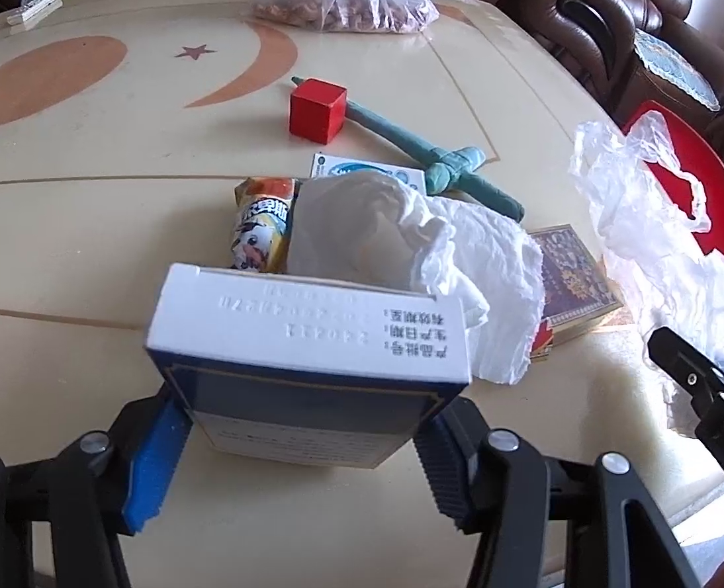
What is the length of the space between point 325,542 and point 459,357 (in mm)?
99

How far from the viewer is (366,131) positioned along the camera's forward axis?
26.4 cm

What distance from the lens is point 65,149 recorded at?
212 mm

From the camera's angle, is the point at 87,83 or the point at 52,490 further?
the point at 87,83

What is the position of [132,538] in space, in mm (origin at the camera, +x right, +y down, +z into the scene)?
(-80, 93, 113)

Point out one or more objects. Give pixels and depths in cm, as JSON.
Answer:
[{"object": "snack wrapper", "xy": [262, 228], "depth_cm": 16.0}, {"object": "crumpled white tissue", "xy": [407, 248], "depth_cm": 10.8}, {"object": "teal cross-shaped toy", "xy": [441, 162], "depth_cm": 23.2}, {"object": "beige table", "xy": [70, 208], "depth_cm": 18.6}, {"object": "red cube", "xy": [318, 109], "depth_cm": 22.7}]

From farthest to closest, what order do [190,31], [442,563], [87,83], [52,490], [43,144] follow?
[190,31] > [87,83] > [43,144] > [442,563] > [52,490]

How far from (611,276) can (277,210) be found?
0.186 metres

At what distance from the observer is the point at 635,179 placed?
18.3 cm

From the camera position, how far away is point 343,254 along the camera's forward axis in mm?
127

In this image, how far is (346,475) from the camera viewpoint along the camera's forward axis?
14.4 centimetres

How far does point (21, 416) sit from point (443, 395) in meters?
0.168

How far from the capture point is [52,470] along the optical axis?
5.7 centimetres

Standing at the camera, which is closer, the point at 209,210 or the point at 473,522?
the point at 473,522

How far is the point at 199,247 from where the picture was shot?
18.8 centimetres

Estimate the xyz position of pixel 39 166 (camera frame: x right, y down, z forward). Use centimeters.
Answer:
(-21.5, -8.4, 20.0)

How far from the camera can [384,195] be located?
4.52 inches

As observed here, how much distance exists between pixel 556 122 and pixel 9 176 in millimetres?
461
